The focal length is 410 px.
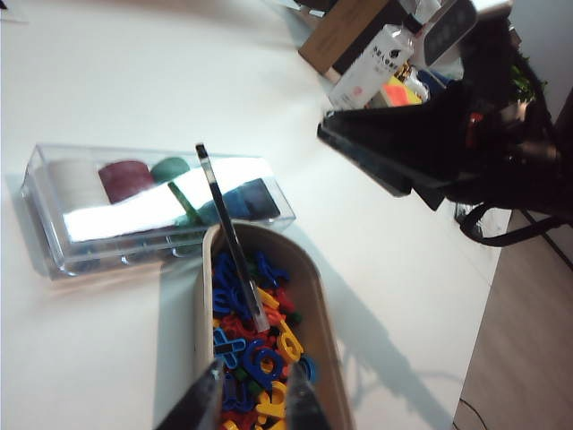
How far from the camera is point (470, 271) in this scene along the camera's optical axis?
696mm

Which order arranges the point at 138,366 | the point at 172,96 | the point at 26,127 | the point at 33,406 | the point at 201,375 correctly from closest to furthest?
1. the point at 201,375
2. the point at 33,406
3. the point at 138,366
4. the point at 26,127
5. the point at 172,96

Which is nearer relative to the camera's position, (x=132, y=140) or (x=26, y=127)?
(x=26, y=127)

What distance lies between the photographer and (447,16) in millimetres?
281

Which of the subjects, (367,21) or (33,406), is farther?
(367,21)

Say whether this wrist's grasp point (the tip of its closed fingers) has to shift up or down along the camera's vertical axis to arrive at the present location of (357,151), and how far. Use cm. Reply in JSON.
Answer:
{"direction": "up", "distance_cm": 8.1}

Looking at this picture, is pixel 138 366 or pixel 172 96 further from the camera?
pixel 172 96

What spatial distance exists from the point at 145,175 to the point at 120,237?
0.211 ft

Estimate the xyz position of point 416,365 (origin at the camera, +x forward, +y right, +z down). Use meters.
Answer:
(0.447, 0.134, 0.164)

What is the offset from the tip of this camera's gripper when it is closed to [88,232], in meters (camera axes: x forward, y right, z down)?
(0.151, -0.115, -0.028)

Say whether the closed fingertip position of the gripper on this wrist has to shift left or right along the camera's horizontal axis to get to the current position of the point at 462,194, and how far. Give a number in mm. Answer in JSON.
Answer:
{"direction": "right", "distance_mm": 119}

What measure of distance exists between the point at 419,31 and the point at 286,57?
0.23 m

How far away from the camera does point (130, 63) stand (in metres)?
0.43

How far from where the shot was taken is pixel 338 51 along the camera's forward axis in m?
0.77

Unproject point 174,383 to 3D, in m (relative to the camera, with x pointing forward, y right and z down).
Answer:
(0.267, -0.078, 0.110)

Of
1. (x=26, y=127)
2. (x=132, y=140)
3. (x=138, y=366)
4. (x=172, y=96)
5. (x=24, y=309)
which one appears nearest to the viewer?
(x=24, y=309)

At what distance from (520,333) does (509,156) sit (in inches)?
106.19

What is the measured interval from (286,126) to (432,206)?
13.65 inches

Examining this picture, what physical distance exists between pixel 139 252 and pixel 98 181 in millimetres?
55

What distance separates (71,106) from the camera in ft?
1.14

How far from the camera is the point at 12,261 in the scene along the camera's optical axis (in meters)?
0.25

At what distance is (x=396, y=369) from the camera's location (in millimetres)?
421

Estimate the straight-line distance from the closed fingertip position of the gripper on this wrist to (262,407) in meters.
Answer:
0.20

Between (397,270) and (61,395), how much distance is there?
415mm

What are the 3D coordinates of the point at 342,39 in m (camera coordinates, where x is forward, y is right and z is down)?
(0.754, 0.089, -0.326)

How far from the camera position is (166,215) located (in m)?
0.30

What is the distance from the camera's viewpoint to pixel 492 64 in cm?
27.4
